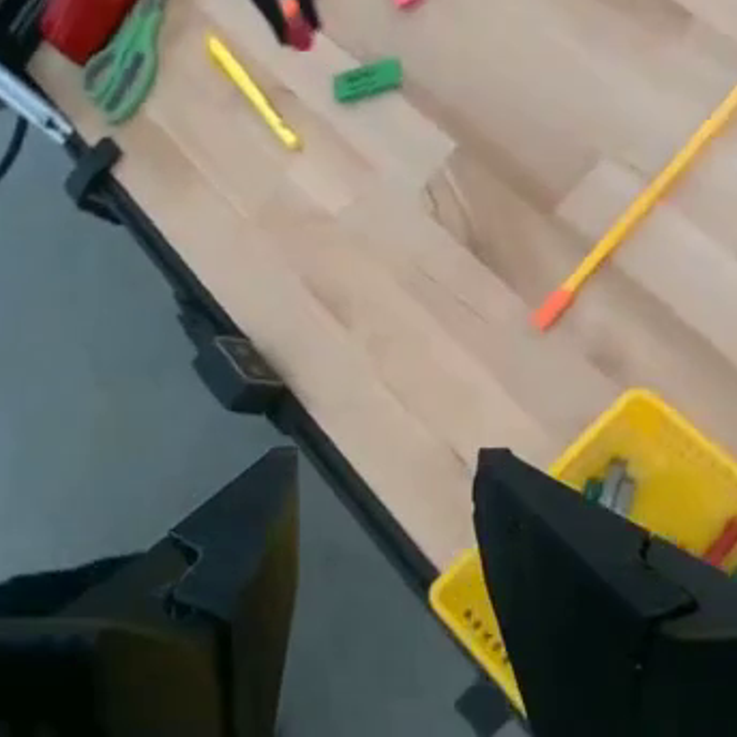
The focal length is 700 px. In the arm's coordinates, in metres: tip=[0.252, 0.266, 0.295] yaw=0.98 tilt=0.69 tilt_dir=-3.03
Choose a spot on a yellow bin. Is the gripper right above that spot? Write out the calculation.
Yellow bin: at (693, 487)
Where the gripper would land: (609, 466)
Error right in the image ≈ 0.041 m
Error up in the image ≈ -0.010 m
Image right, in the arm's axes = (cos(yaw), sin(yaw)) = (cos(0.98), sin(0.98)) = (0.557, 0.830)
Image up, in the arm's axes = (-sin(yaw), cos(yaw)) = (-0.830, 0.557)
Move = error right × image right + error up × image up = 0.041 × (0.557, 0.830) + (-0.010) × (-0.830, 0.557) = (0.031, 0.028) m
New position = tip + move = (0.252, 0.266) + (0.031, 0.028) = (0.283, 0.294) m
Length of the move = √(0.031² + 0.028²) = 0.042 m
Lined up (within 0.02 m)? 0.042 ≥ 0.02, so no
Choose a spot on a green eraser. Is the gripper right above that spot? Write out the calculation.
Green eraser: at (369, 80)
Where the gripper would land: (609, 466)
Error right in the image ≈ -0.143 m
Error up in the image ≈ 0.265 m
Image right, in the arm's axes = (cos(yaw), sin(yaw)) = (cos(0.98), sin(0.98)) = (0.557, 0.830)
Image up, in the arm's axes = (-sin(yaw), cos(yaw)) = (-0.830, 0.557)
Move = error right × image right + error up × image up = -0.143 × (0.557, 0.830) + 0.265 × (-0.830, 0.557) = (-0.300, 0.029) m
New position = tip + move = (0.252, 0.266) + (-0.300, 0.029) = (-0.048, 0.295) m
Length of the move = √((-0.300)² + 0.029²) = 0.301 m
Lined up (within 0.02 m)? 0.301 ≥ 0.02, so no
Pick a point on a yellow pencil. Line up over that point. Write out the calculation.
Yellow pencil: at (555, 305)
Where the gripper would land: (609, 466)
Error right in the image ≈ -0.024 m
Error up in the image ≈ 0.092 m
Image right, in the arm's axes = (cos(yaw), sin(yaw)) = (cos(0.98), sin(0.98)) = (0.557, 0.830)
Image up, in the arm's axes = (-sin(yaw), cos(yaw)) = (-0.830, 0.557)
Move = error right × image right + error up × image up = -0.024 × (0.557, 0.830) + 0.092 × (-0.830, 0.557) = (-0.090, 0.031) m
New position = tip + move = (0.252, 0.266) + (-0.090, 0.031) = (0.162, 0.297) m
Length of the move = √((-0.090)² + 0.031²) = 0.095 m
Lined up already (within 0.02 m)? 0.095 ≥ 0.02, so no
